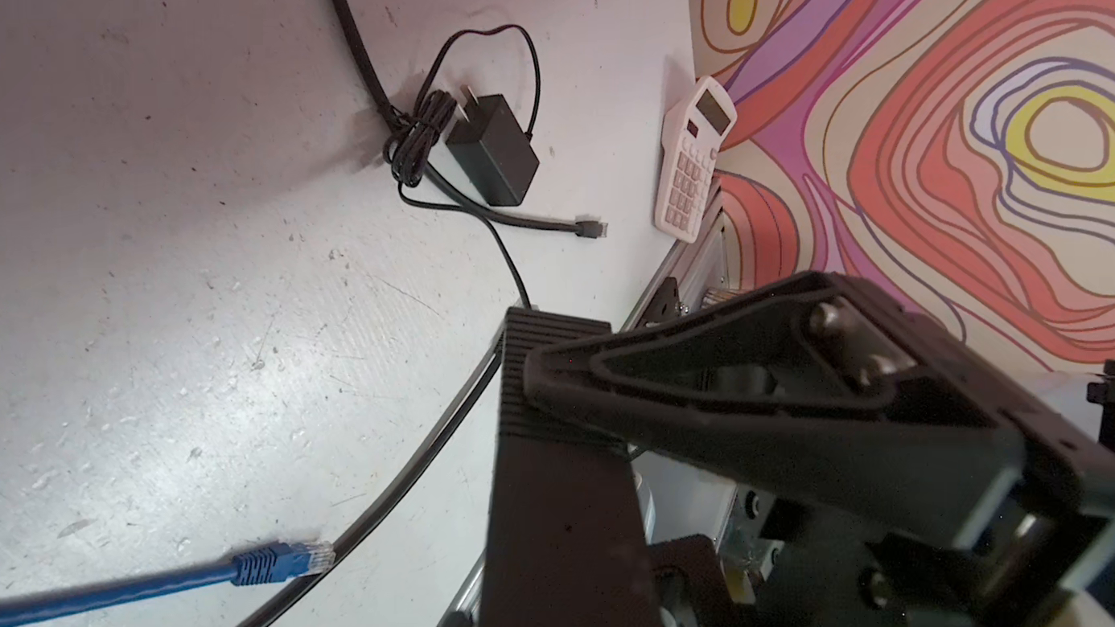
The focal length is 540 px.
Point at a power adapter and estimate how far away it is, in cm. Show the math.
Position in the image: (492, 149)
Edge pixels: (463, 171), (526, 133)
Size in pixels = √((526 - 463)² + (171 - 133)²) = 74 px
Real size ≈ 4.2 cm
Depth = focal length · real size / size in pixels = 540 · 4.2 / 74 = 30.6 cm
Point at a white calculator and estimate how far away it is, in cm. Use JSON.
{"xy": [693, 165], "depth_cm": 57.8}
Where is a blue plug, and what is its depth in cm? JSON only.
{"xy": [283, 563], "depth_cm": 23.4}
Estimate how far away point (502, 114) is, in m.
0.300
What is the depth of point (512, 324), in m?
0.125
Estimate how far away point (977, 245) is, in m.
0.633
